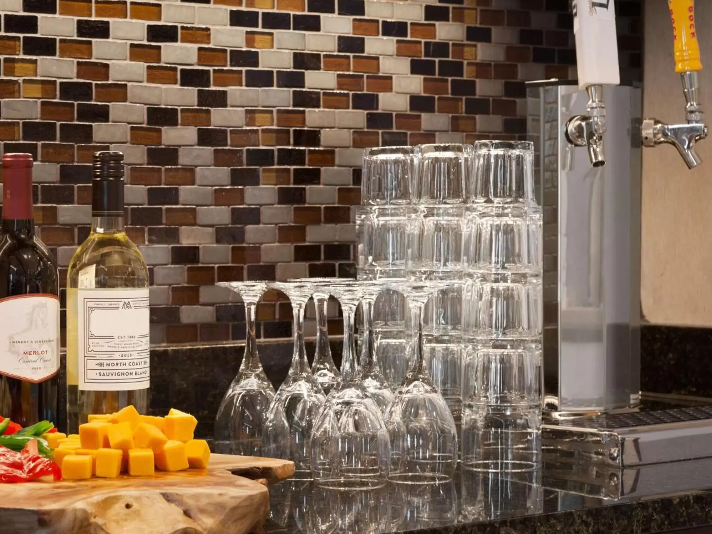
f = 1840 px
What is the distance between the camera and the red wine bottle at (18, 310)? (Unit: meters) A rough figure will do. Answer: 1.66
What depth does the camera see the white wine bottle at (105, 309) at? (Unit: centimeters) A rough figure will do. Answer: 167
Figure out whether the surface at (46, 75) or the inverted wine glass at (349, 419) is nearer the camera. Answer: inverted wine glass at (349, 419)
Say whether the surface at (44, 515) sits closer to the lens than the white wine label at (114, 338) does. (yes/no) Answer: yes
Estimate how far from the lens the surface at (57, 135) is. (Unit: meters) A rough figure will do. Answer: 1.99
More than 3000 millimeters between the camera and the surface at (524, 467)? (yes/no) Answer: no
